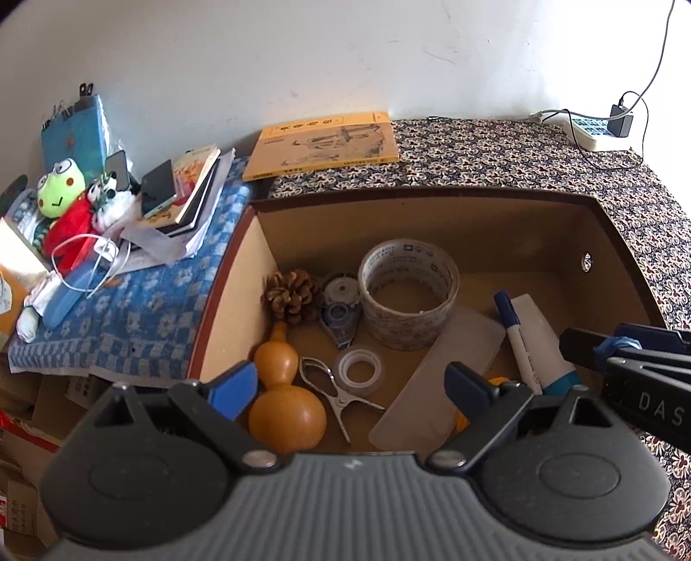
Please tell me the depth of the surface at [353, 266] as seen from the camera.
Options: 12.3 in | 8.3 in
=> 12.3 in
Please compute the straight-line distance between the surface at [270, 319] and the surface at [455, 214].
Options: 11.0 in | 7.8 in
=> 7.8 in
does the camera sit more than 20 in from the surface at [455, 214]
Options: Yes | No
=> No
